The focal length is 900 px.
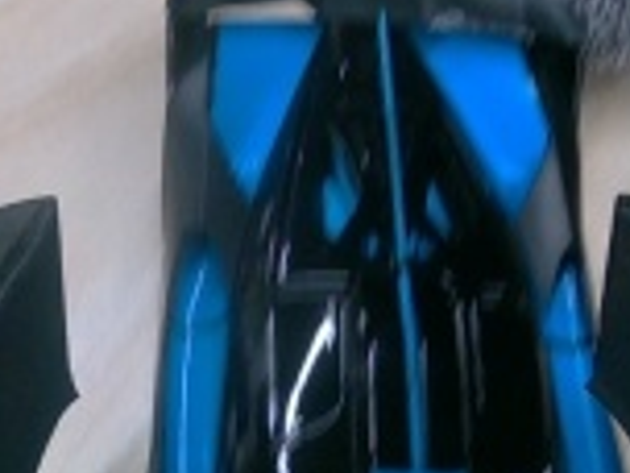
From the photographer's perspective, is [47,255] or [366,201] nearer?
[47,255]

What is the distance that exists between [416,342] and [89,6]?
0.10 m

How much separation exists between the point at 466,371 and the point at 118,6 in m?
0.11

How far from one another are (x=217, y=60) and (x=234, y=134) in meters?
0.01

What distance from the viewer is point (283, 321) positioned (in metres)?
0.12

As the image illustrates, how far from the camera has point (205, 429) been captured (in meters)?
0.12

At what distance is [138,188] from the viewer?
0.529ft

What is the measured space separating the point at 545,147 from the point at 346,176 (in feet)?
0.11

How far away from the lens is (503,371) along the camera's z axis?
12.4 cm

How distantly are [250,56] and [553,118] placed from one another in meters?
0.05

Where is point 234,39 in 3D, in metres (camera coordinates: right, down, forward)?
(-0.013, -0.032, 0.143)

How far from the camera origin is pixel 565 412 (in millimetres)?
124

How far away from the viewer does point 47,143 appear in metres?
0.16

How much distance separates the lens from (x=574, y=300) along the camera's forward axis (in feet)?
0.44

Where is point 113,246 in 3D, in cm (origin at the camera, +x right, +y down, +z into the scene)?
(-3.5, 0.2, 15.5)

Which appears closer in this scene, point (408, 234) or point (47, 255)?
point (47, 255)

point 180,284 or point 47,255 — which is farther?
point 180,284

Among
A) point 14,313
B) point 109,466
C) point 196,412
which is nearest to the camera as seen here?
point 14,313

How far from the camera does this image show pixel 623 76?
19.1 centimetres

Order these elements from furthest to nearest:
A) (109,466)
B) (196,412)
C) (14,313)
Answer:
(109,466) > (196,412) > (14,313)

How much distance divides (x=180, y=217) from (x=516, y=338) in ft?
0.17

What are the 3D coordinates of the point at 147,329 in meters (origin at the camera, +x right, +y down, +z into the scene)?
(-0.028, 0.015, 0.149)

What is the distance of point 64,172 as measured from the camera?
0.16m
